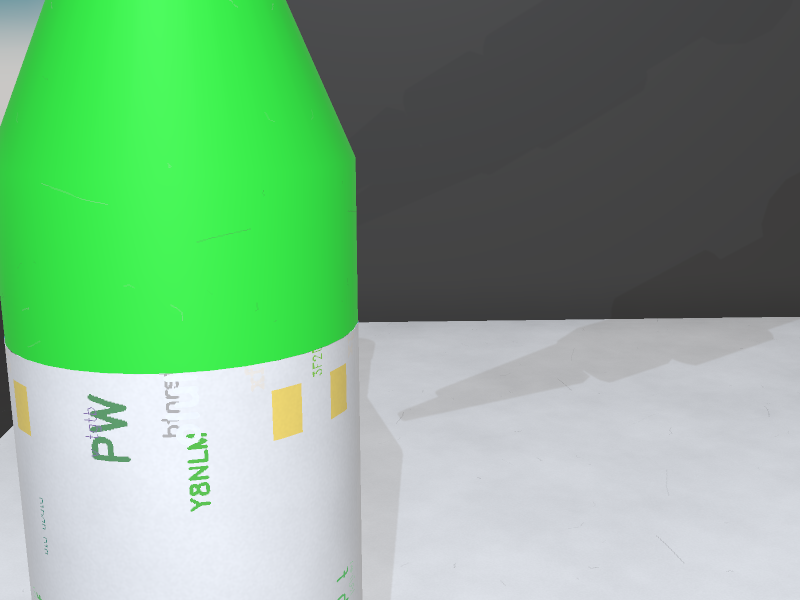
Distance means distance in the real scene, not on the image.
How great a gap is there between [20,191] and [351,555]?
10.4 cm

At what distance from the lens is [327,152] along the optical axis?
0.186m

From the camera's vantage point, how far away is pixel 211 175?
168mm

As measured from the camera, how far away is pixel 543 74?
29.68 inches

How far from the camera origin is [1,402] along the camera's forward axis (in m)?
2.738

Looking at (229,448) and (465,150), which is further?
(465,150)

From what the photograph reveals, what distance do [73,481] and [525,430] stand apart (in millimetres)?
398

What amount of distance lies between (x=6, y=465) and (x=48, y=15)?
15.17 inches

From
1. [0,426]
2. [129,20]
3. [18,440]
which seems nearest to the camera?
[129,20]

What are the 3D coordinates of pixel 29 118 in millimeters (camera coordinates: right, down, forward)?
(-68, -34, 174)

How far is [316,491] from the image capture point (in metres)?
0.195

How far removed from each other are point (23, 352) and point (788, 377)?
1.894ft

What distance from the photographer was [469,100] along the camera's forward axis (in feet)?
2.482

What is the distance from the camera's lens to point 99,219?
0.550 ft

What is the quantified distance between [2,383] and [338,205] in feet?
9.802

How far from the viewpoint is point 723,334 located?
755mm

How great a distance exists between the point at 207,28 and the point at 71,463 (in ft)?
0.283

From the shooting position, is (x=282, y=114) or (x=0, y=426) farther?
(x=0, y=426)

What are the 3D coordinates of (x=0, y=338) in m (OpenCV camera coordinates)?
(-1.442, 0.139, 3.404)

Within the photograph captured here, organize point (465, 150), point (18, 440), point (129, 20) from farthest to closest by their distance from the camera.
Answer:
point (465, 150) → point (18, 440) → point (129, 20)

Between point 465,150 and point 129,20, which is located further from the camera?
point 465,150

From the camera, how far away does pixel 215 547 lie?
184mm

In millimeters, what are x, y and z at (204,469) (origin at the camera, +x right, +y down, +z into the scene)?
(-37, 32, 179)
